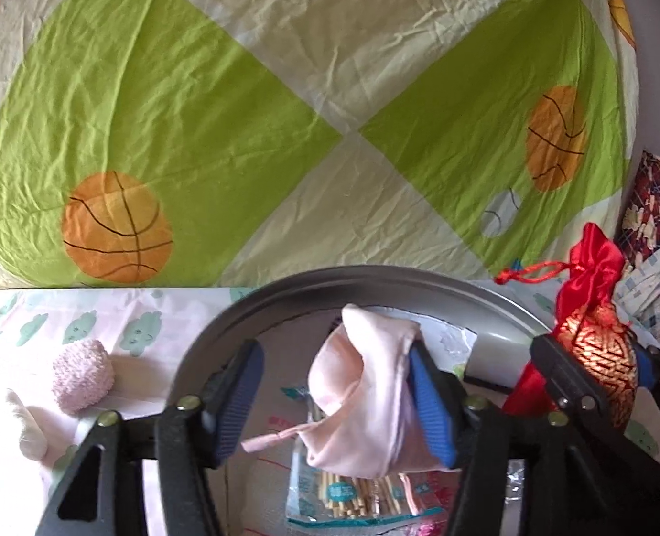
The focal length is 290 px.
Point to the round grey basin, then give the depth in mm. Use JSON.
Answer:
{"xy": [265, 299], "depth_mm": 221}

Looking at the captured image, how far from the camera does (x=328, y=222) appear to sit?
0.315 m

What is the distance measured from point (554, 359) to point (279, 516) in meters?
0.138

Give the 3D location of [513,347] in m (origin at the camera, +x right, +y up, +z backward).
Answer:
(0.116, -0.050, -0.154)

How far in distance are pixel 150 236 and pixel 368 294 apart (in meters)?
0.233

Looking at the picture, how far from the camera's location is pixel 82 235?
23.7 cm

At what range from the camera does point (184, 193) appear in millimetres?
248

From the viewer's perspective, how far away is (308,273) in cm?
24.2

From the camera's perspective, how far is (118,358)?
21.6cm

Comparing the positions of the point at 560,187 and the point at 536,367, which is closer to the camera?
the point at 536,367

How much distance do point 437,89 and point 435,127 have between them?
0.145ft

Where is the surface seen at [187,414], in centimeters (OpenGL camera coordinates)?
(-4.0, -4.1, -6.7)

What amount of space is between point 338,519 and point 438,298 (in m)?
0.211

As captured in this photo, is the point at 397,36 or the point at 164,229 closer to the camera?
the point at 397,36

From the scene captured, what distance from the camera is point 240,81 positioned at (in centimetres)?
20.0

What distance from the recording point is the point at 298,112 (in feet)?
0.750

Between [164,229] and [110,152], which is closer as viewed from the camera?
[110,152]

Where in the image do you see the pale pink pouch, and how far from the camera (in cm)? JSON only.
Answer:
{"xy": [370, 399], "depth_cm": 10.9}

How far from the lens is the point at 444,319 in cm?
26.9

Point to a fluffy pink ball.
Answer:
[84,381]

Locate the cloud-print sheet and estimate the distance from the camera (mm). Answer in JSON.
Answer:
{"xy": [102, 327], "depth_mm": 247}
